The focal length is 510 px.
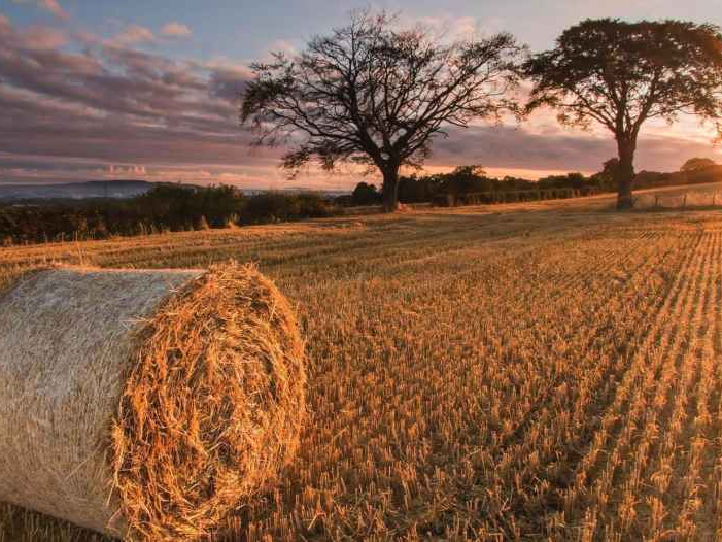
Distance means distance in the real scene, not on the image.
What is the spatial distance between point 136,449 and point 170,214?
26.6 meters

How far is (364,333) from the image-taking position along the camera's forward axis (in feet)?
19.7

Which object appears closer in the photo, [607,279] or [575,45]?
[607,279]

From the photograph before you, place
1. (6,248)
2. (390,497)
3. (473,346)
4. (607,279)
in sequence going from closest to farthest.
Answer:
(390,497) → (473,346) → (607,279) → (6,248)

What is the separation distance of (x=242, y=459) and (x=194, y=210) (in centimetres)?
2724

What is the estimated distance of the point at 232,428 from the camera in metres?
3.24

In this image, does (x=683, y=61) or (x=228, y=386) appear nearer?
(x=228, y=386)

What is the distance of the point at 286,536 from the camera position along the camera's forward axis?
2.67 meters

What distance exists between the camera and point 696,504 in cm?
282

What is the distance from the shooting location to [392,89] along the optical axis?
93.0 feet

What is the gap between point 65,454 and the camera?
251 cm

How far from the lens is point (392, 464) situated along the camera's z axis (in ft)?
10.7

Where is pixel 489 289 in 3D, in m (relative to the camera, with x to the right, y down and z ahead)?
(2.10, 0.30, 8.42)

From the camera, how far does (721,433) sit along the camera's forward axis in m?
3.68

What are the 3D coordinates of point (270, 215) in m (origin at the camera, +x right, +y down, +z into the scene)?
(-5.63, -3.42, 31.78)

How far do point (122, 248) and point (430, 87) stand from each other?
20723 millimetres

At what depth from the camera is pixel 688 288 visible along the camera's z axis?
870 centimetres

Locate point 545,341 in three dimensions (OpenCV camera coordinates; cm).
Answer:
(204, 78, 571)

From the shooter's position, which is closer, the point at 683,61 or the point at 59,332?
the point at 59,332

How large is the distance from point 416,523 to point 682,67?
3169 centimetres

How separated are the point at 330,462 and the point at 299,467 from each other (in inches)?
8.9

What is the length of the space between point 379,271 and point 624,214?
2257cm

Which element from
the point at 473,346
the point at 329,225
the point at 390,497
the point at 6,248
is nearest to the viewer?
the point at 390,497
